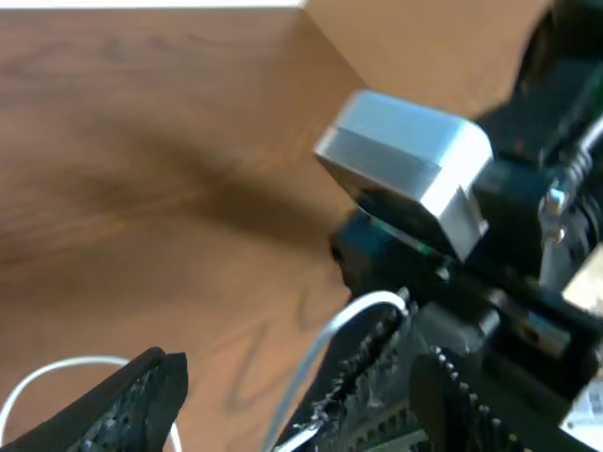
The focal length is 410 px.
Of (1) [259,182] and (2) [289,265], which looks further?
(1) [259,182]

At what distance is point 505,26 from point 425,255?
0.778 m

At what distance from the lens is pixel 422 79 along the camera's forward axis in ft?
2.882

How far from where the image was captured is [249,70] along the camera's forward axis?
2.425 ft

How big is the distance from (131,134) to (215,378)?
0.326m

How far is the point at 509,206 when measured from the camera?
0.325 feet

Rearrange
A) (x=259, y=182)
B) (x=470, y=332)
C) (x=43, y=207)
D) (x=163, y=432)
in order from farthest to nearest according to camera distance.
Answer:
(x=259, y=182) > (x=43, y=207) > (x=470, y=332) > (x=163, y=432)

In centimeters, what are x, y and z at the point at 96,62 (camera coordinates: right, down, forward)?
(-28.5, -22.8, 56.2)

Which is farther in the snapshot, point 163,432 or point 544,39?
point 544,39

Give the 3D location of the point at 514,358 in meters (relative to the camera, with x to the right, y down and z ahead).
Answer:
(0.074, 0.046, 0.141)

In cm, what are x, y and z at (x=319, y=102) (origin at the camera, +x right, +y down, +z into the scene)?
(3.6, -24.6, 81.1)

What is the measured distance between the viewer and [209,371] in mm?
431

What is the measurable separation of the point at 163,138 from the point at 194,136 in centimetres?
4.7

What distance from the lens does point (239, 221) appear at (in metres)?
0.552

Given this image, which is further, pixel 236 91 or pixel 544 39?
pixel 236 91

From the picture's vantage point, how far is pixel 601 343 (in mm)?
121

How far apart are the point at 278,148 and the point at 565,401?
0.585 metres

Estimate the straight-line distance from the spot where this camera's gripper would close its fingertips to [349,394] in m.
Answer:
0.047

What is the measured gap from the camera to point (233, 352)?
1.492ft

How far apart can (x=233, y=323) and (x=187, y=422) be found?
0.115m

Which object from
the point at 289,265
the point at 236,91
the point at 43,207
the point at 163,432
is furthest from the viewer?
the point at 236,91

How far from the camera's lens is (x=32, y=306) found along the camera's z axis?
1.226 ft

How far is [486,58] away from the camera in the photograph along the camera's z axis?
78.8 centimetres

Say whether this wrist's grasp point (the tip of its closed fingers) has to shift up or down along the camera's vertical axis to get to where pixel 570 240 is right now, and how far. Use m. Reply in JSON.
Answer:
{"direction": "up", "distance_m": 0.028}

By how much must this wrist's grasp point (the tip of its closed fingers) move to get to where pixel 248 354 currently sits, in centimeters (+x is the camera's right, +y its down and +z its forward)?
(-6.0, 11.2, 36.8)

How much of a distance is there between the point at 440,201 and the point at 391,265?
0.059 m

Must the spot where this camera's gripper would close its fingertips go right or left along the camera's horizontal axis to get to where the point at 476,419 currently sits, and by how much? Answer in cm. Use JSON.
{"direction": "right", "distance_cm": 3.2}
